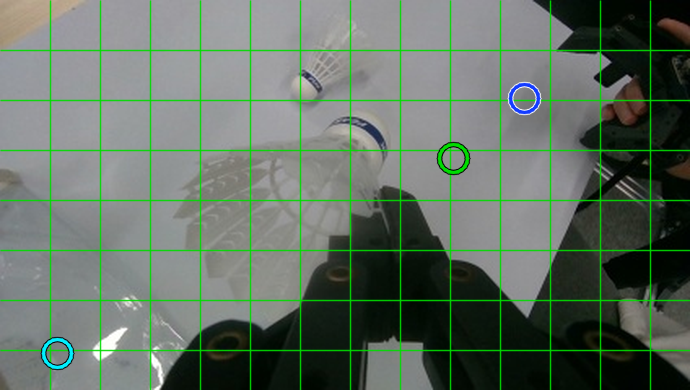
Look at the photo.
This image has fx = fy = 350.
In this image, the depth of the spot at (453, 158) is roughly 14 in.
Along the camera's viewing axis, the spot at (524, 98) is 16 in out.
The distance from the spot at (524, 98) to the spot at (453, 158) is 5 in.
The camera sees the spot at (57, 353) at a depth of 9 in.
